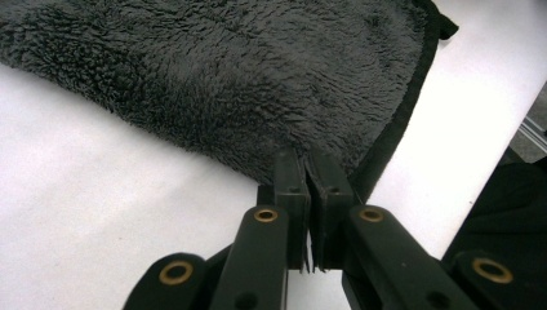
Depth of the surface at <338, 89> from the viewer? A rough figure will do. Reply in plain English.
Looks like 14 centimeters.

Let me know the depth of the surface at <342, 190>. A rough figure will do. Reply in plain English.
Close to 8 centimeters.

Measure the surface at <338, 89> to the surface at <161, 48>, straight line. A rough figure will do. Reply in plain English.
Just about 8 centimeters.

what's the gap in depth from the surface at <334, 235> to the surface at <105, 212>
A rough figure will do. Reply in plain English.
by 3 centimeters

Camera distance of the surface at <62, 14>? A rough figure will do. Reply in plain English.
It's 11 centimeters away.

Estimate, in the real 3D scene, the distance from the surface at <105, 278> to the surface at <342, 190>. A rough figure will do. Reply in plain English.
Estimated: 9 centimeters.

How far would I have to move to get from the surface at <105, 212> to the surface at <334, 235> in a straight line? A rough figure will do. Reply in plain English.
It's about 9 centimeters.

Range to the surface at <161, 48>? A rough figure will do. Reply in plain English.
Roughly 12 centimeters.

